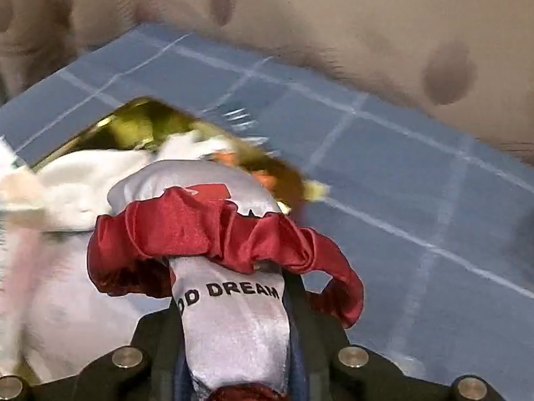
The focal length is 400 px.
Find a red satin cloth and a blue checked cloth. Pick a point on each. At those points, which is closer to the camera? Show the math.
Red satin cloth: pixel (128, 248), depth ≈ 10.4 cm
Blue checked cloth: pixel (455, 237), depth ≈ 28.9 cm
Comparison: 10.4 < 28.9
Answer: red satin cloth
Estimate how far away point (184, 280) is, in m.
0.097
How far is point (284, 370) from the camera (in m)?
0.085
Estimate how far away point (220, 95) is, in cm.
42.0
